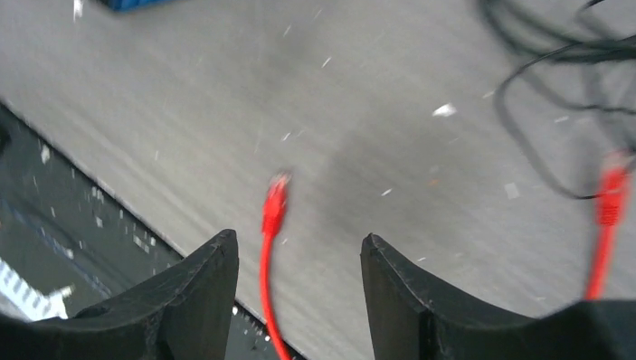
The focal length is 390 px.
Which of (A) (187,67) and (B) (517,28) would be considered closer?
(B) (517,28)

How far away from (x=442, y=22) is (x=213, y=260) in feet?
0.697

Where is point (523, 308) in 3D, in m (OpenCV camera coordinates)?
(0.130, 0.082, 0.246)

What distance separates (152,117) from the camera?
0.935ft

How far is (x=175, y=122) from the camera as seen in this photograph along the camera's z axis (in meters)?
0.282

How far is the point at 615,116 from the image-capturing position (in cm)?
23.3

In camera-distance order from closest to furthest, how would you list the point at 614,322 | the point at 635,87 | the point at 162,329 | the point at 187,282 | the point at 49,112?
the point at 614,322 → the point at 162,329 → the point at 187,282 → the point at 635,87 → the point at 49,112

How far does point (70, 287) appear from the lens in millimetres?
301

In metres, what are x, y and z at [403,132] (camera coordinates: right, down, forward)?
(0.054, -0.030, 0.255)

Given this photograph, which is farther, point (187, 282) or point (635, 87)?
point (635, 87)

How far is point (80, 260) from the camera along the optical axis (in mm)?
300

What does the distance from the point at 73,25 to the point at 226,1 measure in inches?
4.90

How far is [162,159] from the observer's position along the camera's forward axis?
0.936 feet

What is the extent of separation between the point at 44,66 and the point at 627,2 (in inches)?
15.56

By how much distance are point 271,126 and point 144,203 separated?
0.114 m

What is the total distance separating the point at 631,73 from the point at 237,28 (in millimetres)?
243

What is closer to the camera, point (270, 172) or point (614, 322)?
point (614, 322)

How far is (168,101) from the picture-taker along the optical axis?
282 millimetres

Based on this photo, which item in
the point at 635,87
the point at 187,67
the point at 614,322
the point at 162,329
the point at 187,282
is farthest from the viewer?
the point at 187,67

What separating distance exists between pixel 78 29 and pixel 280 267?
23.5 centimetres

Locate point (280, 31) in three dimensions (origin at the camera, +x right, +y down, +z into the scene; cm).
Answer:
(-2.5, -10.0, 26.6)

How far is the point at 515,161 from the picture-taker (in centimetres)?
24.4

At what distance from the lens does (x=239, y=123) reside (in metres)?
0.274
